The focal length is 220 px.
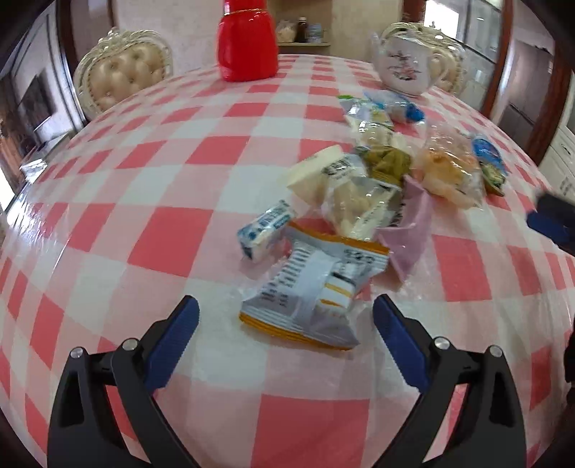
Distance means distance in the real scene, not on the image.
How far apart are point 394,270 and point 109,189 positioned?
0.931 ft

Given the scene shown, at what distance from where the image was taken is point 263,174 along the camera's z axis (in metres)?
0.186

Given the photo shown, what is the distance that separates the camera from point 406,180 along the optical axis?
0.150m

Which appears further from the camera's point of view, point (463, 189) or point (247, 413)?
point (463, 189)

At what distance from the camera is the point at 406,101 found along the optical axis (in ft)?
0.810

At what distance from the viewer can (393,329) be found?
0.086m

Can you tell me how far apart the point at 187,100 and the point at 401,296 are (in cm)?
44.9

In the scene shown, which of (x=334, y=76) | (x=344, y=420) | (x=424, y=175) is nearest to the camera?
(x=344, y=420)

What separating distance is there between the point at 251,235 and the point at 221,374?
0.254ft

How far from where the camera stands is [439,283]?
4.86 inches

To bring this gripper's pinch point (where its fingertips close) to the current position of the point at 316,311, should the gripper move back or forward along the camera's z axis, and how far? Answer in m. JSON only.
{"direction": "back", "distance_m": 0.036}

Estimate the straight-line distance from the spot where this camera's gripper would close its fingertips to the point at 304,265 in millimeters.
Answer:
34

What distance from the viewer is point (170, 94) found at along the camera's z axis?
15.14 inches

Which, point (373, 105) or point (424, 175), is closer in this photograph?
point (424, 175)

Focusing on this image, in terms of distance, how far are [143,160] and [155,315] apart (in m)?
0.194

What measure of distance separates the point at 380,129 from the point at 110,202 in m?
0.294

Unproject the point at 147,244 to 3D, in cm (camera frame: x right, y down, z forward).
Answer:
(-10.4, 0.6, 14.2)

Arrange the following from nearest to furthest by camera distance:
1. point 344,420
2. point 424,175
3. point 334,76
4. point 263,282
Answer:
point 344,420
point 263,282
point 424,175
point 334,76

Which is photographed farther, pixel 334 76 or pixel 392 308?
pixel 334 76

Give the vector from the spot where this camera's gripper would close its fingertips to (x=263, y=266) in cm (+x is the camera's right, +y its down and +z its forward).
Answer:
(-1.4, -1.6, 0.3)

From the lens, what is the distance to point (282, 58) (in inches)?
22.82

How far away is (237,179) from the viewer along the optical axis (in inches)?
7.14

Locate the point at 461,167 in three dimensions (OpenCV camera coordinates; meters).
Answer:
(0.147, -0.058, 0.136)

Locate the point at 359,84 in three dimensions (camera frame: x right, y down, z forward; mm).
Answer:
(161, -335, 388)

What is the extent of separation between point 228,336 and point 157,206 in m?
0.126

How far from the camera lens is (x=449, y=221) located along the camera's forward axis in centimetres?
15.6

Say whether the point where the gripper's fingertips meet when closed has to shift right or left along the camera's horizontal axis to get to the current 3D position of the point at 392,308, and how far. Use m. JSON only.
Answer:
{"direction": "right", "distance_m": 0.051}
